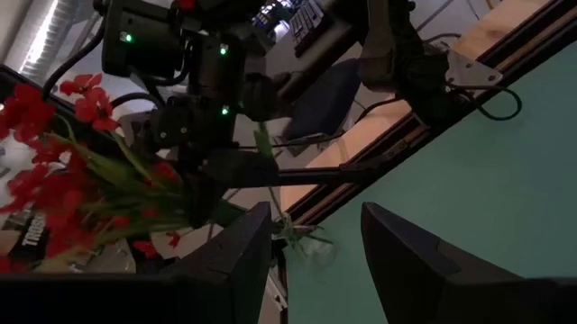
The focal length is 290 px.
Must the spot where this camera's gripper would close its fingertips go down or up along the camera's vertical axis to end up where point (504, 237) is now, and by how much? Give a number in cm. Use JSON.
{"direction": "down", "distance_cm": 5.7}

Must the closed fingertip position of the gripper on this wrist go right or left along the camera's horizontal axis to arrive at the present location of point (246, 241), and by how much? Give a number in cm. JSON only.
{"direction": "left", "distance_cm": 2.2}

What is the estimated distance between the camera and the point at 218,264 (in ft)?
0.20

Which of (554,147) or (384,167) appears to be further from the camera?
(384,167)

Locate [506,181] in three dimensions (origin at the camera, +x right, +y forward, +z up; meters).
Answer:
(0.240, 0.325, -0.021)

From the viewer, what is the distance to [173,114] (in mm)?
271

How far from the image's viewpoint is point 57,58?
4356 millimetres

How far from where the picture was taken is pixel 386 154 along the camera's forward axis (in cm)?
47.0

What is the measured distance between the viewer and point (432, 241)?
7.4 cm

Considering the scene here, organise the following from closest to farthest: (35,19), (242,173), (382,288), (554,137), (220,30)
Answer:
(382,288) < (242,173) < (220,30) < (554,137) < (35,19)

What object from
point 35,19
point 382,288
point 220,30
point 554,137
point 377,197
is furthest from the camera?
point 35,19

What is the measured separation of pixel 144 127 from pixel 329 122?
1149 millimetres

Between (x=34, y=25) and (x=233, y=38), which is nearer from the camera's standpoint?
(x=233, y=38)

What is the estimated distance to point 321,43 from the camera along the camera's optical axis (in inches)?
35.17

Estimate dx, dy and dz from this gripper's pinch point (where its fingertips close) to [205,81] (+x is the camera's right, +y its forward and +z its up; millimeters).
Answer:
(-95, 179, 99)

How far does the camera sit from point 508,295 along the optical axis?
4.4 centimetres

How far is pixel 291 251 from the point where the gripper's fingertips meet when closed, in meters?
0.44

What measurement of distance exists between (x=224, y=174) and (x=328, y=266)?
0.883 ft

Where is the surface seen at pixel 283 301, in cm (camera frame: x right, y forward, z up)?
(-1.2, 47.0, -22.4)

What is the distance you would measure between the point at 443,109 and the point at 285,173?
0.24m

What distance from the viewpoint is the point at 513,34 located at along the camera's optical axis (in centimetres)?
42.0

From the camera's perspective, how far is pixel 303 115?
1.36 metres

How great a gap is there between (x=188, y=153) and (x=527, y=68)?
1.439 ft

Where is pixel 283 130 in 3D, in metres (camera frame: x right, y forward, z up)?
(-0.035, 1.356, 0.152)

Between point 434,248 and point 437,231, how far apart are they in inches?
12.54

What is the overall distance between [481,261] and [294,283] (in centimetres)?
44.9

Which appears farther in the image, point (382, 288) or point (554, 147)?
point (554, 147)
